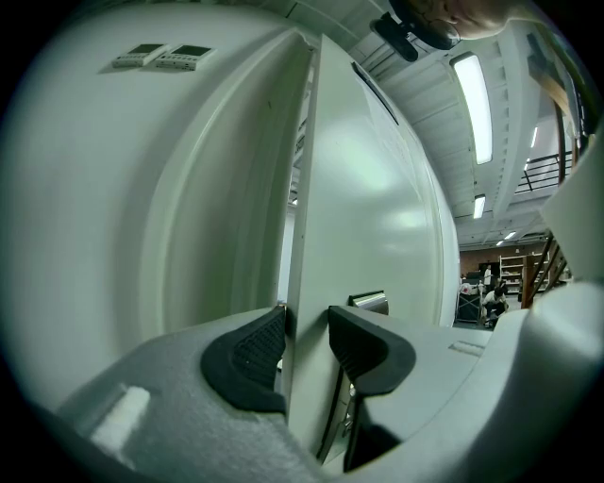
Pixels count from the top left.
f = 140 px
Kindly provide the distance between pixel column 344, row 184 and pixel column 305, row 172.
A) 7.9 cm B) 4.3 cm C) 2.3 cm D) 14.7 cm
B)

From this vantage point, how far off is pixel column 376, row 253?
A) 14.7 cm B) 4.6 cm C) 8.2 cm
A)

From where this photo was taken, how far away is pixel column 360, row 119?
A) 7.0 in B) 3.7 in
A)

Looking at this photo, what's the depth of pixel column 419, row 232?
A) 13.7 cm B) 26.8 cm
B)

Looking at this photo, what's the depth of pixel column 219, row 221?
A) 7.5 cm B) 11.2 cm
B)

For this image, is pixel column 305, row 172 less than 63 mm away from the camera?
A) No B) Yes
A)

